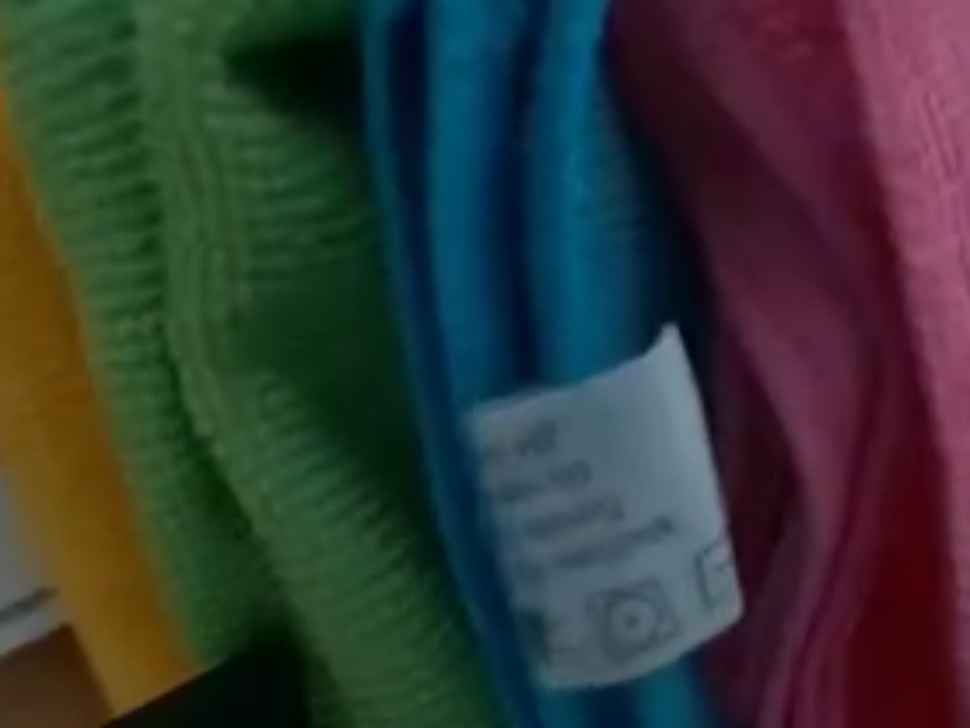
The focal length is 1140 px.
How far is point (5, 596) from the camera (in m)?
0.130
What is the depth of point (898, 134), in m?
0.091
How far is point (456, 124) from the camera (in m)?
0.083
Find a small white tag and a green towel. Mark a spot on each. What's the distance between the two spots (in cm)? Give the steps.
Small white tag: at (600, 477), depth: about 8.9 cm
Green towel: at (232, 187), depth: about 8.6 cm
Difference in the image plane: about 3.6 cm
Depth difference = 8.9 - 8.6 = 0.3 cm
Total distance = sqrt(difference in the image plane^2 + depth difference^2) = sqrt(3.6^2 + 0.3^2) = 3.6 cm
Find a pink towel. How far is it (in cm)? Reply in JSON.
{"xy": [950, 502], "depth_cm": 10.3}
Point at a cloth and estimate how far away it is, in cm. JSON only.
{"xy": [537, 250], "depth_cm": 8.6}
